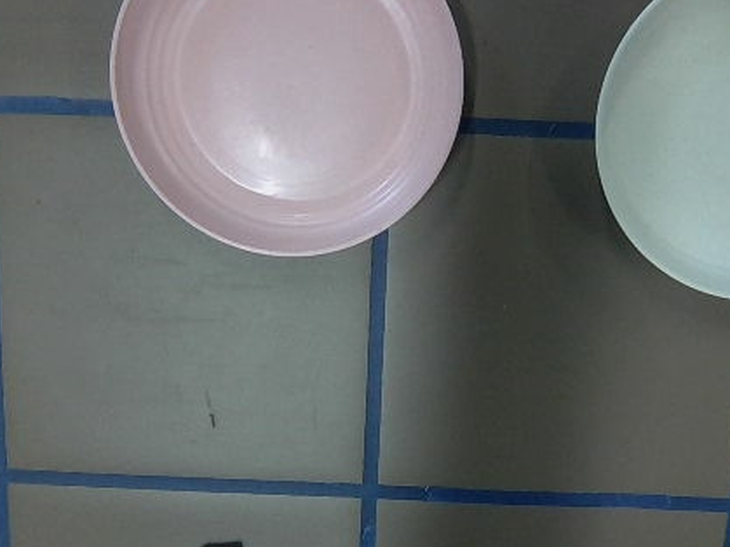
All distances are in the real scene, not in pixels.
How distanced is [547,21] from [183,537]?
1.320 feet

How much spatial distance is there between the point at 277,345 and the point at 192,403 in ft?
0.221

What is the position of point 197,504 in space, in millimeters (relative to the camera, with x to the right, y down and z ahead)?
(-109, 152, 541)

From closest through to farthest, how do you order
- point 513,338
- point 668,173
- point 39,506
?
point 668,173 < point 513,338 < point 39,506

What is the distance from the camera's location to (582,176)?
484 mm

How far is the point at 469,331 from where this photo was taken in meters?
0.508

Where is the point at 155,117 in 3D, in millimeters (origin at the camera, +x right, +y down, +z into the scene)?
(-121, -90, 478)

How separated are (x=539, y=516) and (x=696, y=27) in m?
0.321

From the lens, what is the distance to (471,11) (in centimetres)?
47.1

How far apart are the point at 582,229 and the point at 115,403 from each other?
0.316m

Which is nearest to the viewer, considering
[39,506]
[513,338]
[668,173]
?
[668,173]

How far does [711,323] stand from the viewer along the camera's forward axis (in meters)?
0.495

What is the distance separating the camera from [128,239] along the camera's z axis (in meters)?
0.511

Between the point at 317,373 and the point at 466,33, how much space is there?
0.751 feet

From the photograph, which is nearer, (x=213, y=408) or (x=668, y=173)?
(x=668, y=173)

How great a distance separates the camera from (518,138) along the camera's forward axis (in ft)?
1.584

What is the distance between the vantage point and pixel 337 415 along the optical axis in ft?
1.719

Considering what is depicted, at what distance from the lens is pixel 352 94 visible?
0.481m

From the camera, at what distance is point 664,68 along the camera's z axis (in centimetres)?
45.9

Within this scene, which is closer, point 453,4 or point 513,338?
point 453,4

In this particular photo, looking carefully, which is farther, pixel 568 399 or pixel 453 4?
pixel 568 399

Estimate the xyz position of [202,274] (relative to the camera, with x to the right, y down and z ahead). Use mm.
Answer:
(-100, 0, 512)

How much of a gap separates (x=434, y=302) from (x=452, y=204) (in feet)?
0.204
